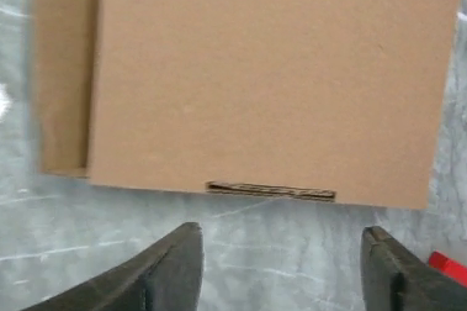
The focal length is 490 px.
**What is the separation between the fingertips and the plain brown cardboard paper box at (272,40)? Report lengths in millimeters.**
approx 70 millimeters

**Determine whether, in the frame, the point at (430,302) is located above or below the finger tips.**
below

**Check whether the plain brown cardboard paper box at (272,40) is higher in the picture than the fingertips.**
yes

